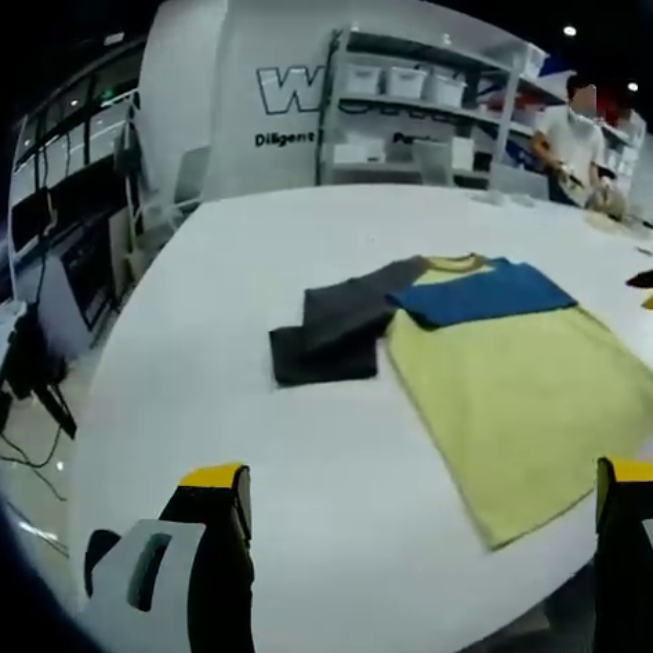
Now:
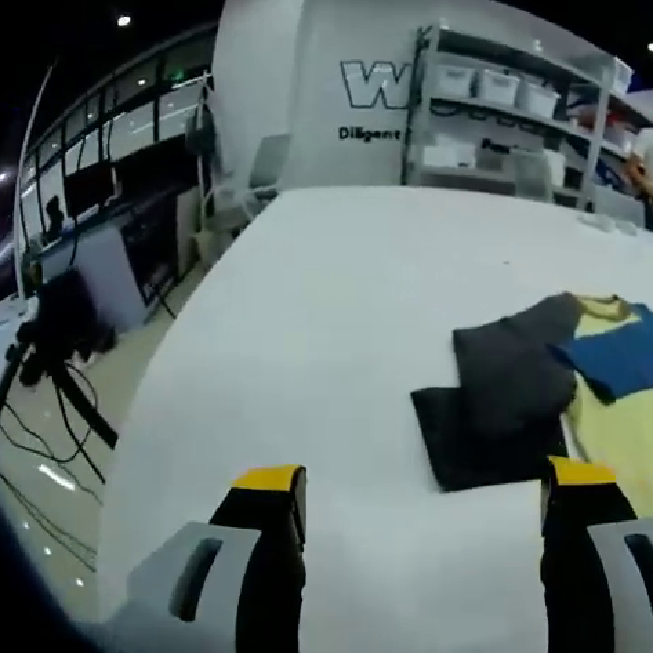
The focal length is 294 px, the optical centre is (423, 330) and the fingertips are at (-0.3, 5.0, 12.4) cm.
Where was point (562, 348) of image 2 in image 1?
[394, 294]
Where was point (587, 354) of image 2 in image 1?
[416, 296]
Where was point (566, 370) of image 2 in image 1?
[391, 308]
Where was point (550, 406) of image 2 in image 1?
[367, 333]
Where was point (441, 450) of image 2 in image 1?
[281, 363]
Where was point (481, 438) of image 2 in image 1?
[309, 354]
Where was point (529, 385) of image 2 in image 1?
[354, 320]
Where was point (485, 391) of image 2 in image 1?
[317, 326]
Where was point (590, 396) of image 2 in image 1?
[410, 325]
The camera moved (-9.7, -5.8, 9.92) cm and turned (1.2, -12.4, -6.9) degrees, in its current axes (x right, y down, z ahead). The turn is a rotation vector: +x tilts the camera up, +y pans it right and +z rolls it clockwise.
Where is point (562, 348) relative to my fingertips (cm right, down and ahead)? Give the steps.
In image 1: (394, 294)
Lens distortion: too large to triangulate
Estimated depth ≈ 28.9 cm
Right of the camera ≈ 14.8 cm
Down from the camera ≈ 1.9 cm
From the fingertips = (right, down, depth) − fingertips = (14.8, 1.9, 28.9) − (-0.3, 5.0, 12.4) = (15.1, -3.1, 16.5) cm
Would closing now pinch that exact spot? no
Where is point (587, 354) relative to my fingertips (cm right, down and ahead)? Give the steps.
In image 1: (416, 296)
Lens distortion: too large to triangulate
Estimated depth ≈ 28.7 cm
Right of the camera ≈ 18.0 cm
Down from the camera ≈ 2.6 cm
From the fingertips = (right, down, depth) − fingertips = (18.0, 2.6, 28.7) − (-0.3, 5.0, 12.4) = (18.3, -2.4, 16.3) cm
Would closing now pinch that exact spot? no
